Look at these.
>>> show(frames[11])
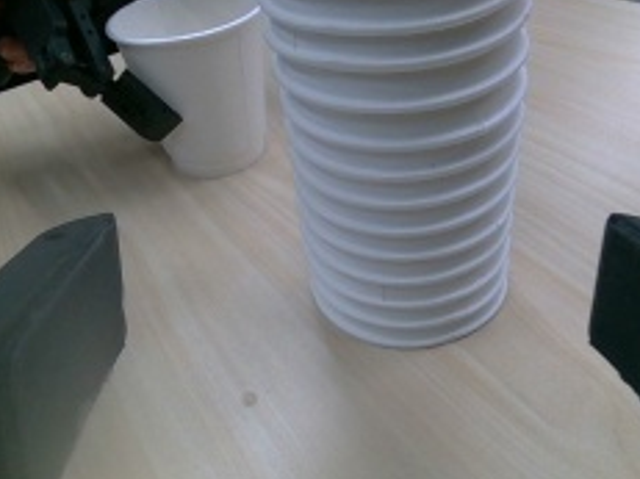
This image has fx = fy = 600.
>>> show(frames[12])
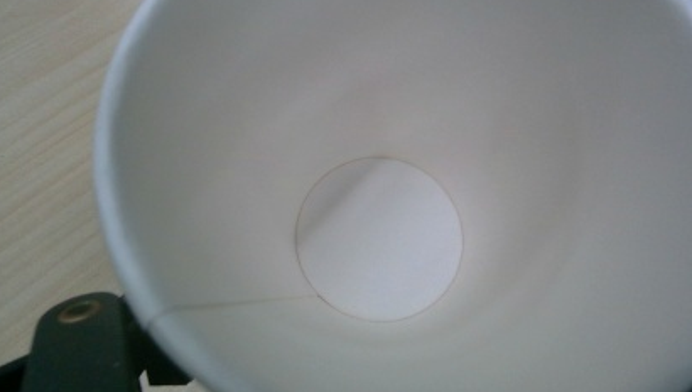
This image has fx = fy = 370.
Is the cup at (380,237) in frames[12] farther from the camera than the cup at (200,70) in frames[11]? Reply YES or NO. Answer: NO
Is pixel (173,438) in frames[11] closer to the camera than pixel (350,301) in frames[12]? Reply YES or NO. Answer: NO
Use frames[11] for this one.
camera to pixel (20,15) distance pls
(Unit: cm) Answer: 29.3 centimetres
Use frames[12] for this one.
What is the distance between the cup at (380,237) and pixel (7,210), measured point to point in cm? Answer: 14.3 centimetres
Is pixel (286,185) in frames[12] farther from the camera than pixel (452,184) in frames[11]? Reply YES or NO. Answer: NO
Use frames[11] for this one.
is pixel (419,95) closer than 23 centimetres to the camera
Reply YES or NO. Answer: YES
